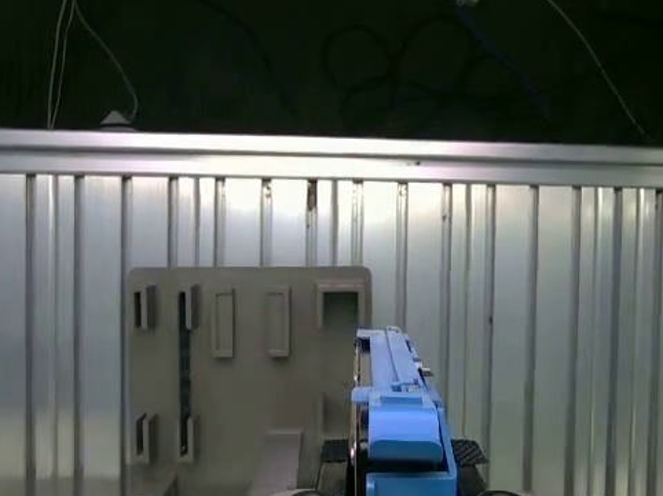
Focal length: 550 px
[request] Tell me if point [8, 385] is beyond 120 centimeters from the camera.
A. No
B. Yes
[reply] A
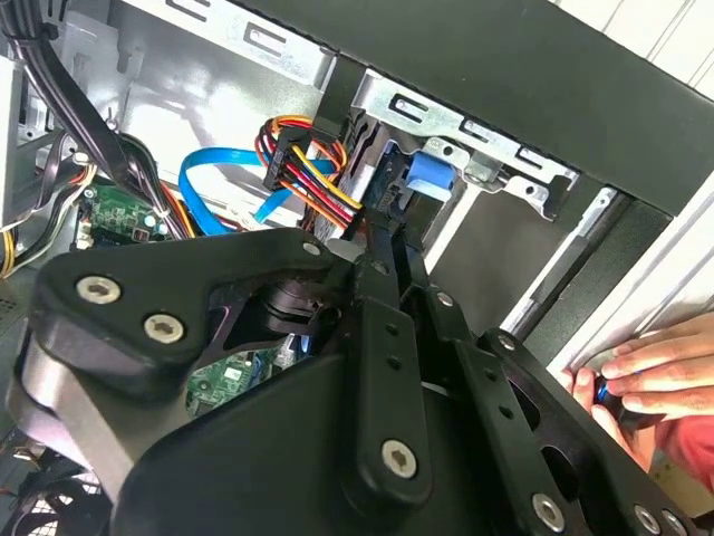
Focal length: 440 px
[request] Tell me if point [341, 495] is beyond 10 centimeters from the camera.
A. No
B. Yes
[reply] A
